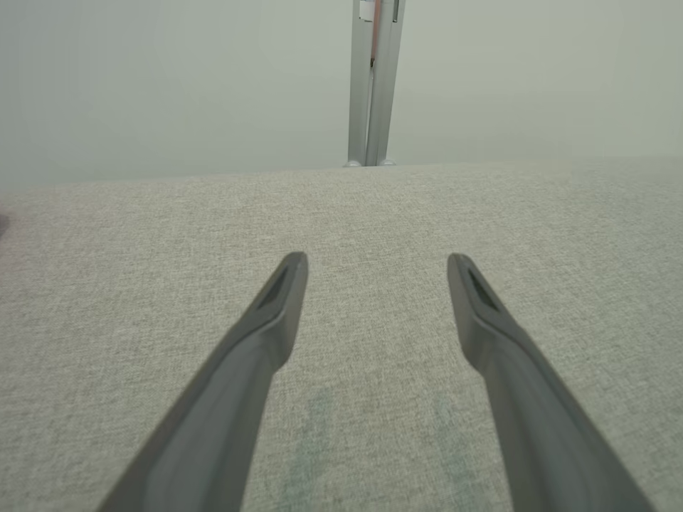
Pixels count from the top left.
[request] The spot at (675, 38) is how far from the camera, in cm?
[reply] 58.7 cm
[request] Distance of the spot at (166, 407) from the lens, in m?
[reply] 0.141 m
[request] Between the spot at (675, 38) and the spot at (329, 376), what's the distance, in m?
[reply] 0.924 m
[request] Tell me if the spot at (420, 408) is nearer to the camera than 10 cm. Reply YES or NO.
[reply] NO
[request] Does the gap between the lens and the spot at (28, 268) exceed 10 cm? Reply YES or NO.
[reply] YES
